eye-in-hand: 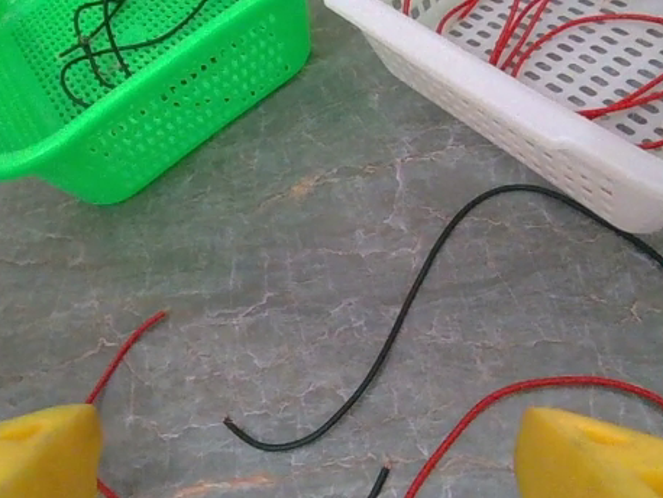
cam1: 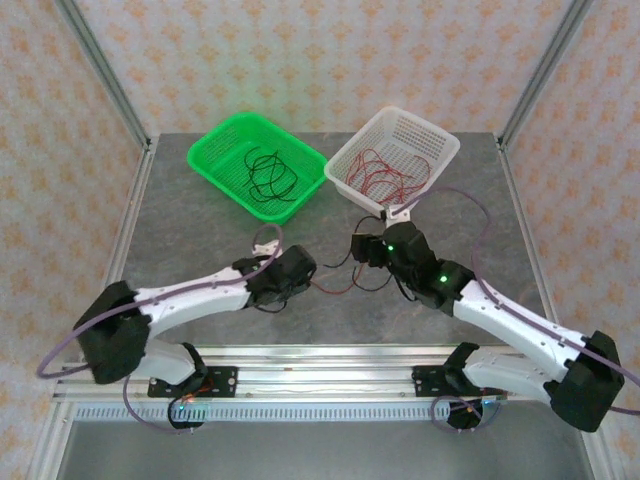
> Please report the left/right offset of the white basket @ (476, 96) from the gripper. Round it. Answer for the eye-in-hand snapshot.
Right: 3 in.
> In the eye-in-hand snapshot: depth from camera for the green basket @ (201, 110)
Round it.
14 in.
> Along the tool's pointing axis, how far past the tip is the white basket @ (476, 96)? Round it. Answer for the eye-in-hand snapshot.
6 in.
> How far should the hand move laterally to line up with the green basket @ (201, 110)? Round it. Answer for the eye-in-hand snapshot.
Left: 3 in.
